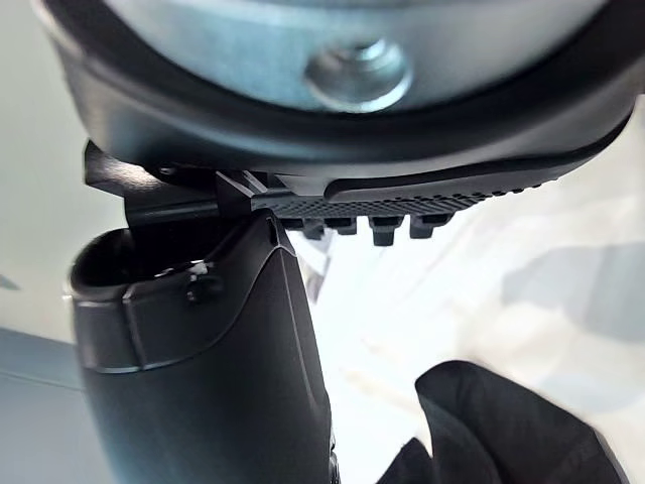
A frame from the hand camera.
The point at column 172, row 17 is at a depth of 40mm.
The real-world distance between the point at column 172, row 17 and the point at column 297, row 21 is approximately 17mm.
A string stretched from the point at column 107, row 405 to the point at column 87, row 145 would measure 52mm.
Of the two, the point at column 259, row 207 and the point at column 552, row 453, the one nearest the camera is the point at column 259, row 207.
The point at column 297, row 21 has a depth from the camera of 39mm.
